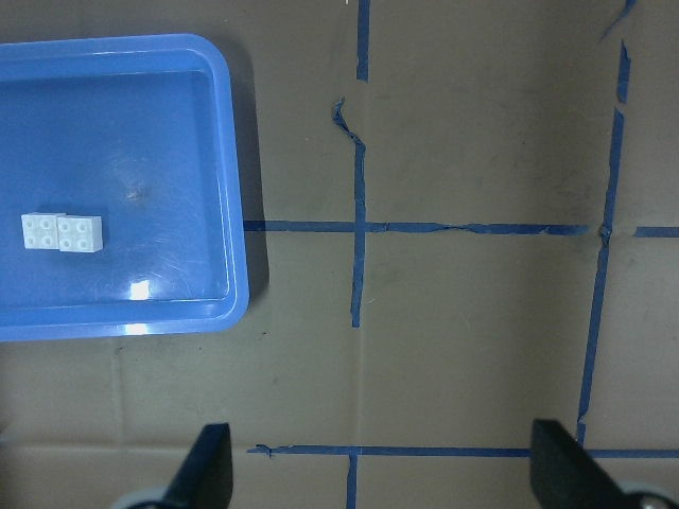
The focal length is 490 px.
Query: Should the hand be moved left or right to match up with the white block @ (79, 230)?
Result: Left
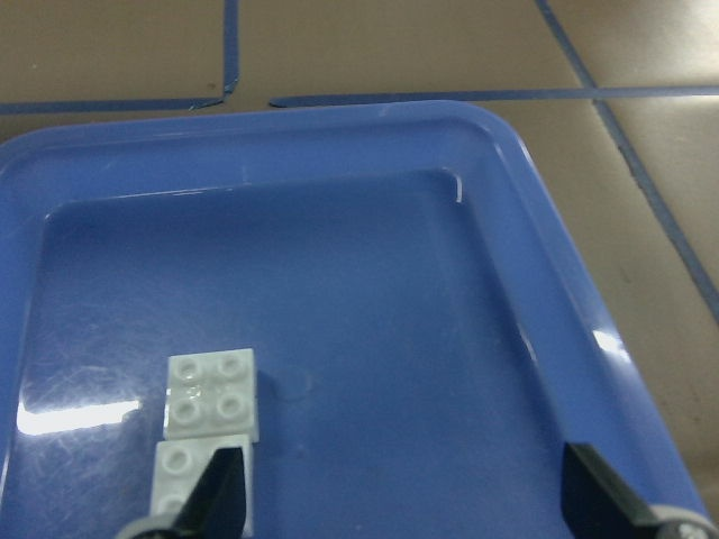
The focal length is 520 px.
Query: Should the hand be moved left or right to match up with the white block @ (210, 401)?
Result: Left
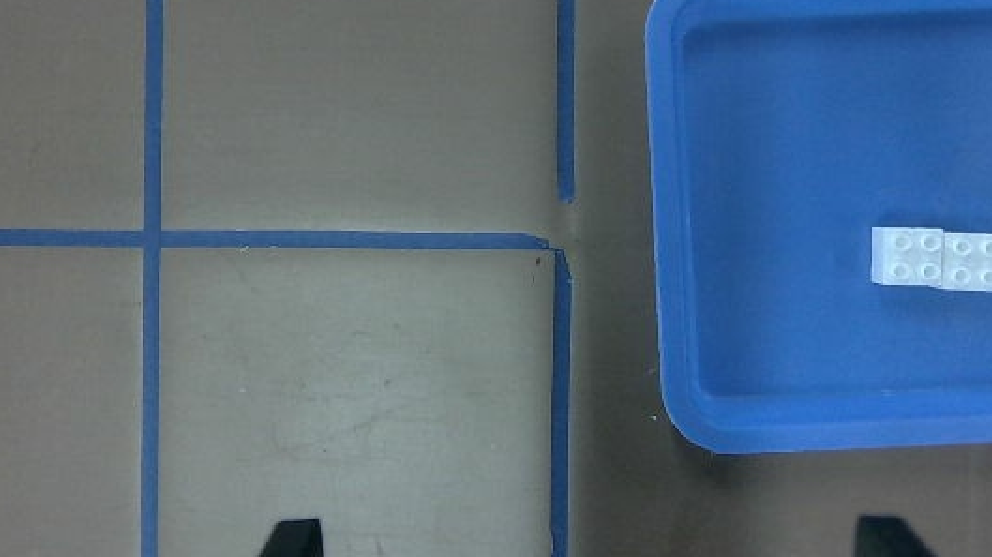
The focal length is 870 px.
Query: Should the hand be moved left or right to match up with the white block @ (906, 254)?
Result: Right
